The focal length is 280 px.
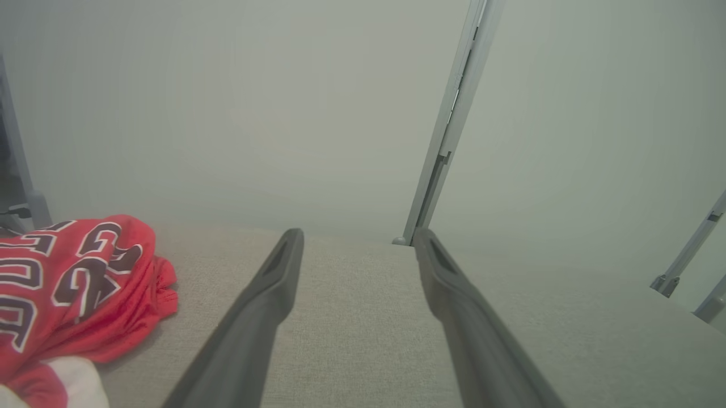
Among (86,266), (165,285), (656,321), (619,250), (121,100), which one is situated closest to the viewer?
(86,266)

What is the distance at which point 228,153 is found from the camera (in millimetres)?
639

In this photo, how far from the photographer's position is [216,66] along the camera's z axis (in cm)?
56.4

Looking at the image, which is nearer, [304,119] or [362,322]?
[362,322]

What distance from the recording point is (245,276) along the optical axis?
0.321 meters

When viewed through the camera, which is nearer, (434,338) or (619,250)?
(434,338)

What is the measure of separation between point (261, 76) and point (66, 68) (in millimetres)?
397

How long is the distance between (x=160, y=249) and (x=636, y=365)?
0.610m

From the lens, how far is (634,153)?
748 millimetres

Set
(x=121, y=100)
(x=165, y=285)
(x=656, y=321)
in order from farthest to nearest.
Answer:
(x=121, y=100), (x=656, y=321), (x=165, y=285)

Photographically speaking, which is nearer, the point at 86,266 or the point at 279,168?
the point at 86,266

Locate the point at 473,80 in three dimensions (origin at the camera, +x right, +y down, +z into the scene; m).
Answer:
(0.254, -0.316, 0.643)

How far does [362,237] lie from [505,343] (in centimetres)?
70.8

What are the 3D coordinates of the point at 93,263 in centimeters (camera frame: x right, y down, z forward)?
(-19.8, 3.6, 19.3)

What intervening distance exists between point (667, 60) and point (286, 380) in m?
1.071

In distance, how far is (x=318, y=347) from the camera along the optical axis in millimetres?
252

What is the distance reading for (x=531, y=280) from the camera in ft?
1.556

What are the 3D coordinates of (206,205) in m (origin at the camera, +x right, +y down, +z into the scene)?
(-0.393, -0.024, 0.682)

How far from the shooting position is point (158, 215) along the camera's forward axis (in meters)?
0.674

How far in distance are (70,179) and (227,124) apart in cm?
40.0

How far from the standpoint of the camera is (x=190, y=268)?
1.038 feet

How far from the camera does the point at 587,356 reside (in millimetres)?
319

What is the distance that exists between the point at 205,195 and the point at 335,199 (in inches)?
12.48
